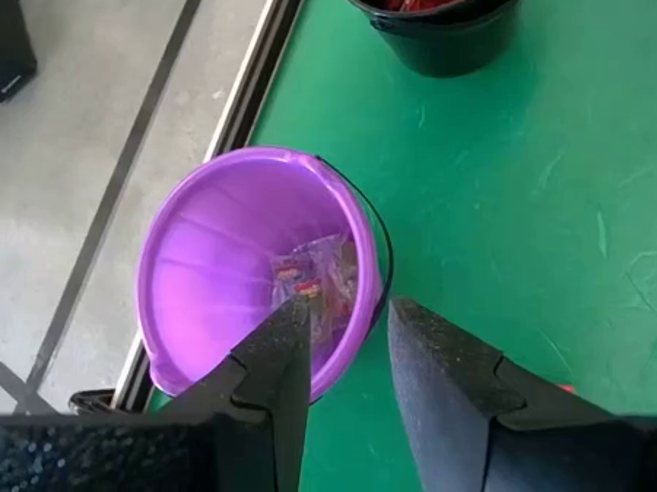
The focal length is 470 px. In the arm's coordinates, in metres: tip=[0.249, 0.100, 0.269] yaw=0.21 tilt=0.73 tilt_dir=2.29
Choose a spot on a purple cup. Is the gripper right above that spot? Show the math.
Purple cup: at (246, 264)
Going straight down, the gripper lands at: (471, 350)
Offset right in the image ≈ -0.173 m
Offset up in the image ≈ 0.073 m
Image right, in the arm's axes = (cos(yaw), sin(yaw)) = (cos(0.21), sin(0.21)) = (0.978, 0.208)
Image up, in the arm's axes = (-sin(yaw), cos(yaw)) = (-0.208, 0.978)
Move = offset right × image right + offset up × image up = -0.173 × (0.978, 0.208) + 0.073 × (-0.208, 0.978) = (-0.184, 0.035) m
Target = tip + move = (0.249, 0.100) + (-0.184, 0.035) = (0.065, 0.135) m
Distance to move = √((-0.184)² + 0.035²) = 0.187 m
Lined up (within 0.02 m)? 0.187 ≥ 0.02, so no
